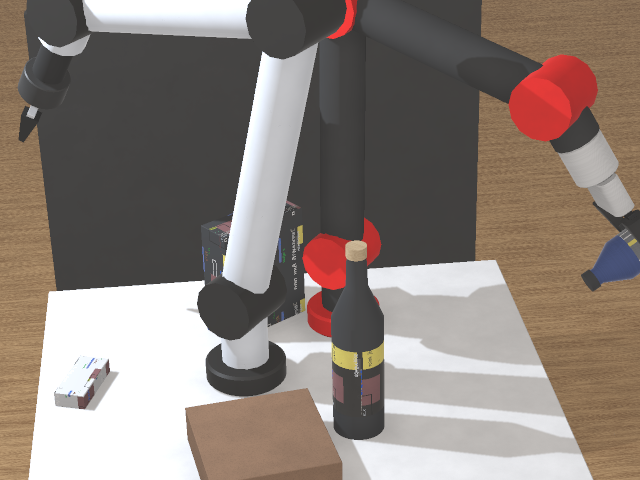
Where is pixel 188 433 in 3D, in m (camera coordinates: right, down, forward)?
(-0.191, 0.282, 2.216)

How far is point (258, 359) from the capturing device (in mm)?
2342

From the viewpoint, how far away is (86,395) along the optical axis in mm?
2317

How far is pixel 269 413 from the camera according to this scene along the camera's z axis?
2.194 metres

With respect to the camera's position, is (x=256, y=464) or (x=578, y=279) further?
(x=578, y=279)

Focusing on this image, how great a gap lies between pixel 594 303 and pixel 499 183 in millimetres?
744

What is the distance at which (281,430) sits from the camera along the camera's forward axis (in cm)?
215.5

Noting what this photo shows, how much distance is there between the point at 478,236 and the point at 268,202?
210.0 cm

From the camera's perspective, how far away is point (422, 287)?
262.9 cm

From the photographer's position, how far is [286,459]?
2.093m

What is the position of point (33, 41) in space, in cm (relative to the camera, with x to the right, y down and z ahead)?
(-50.4, -34.9, 267.7)

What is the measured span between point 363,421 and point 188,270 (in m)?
0.797

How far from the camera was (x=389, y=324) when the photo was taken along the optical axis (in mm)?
2520

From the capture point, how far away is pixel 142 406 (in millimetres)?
2320

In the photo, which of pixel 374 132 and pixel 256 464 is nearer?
pixel 256 464

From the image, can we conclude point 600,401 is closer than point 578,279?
Yes

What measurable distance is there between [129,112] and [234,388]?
2.172 ft
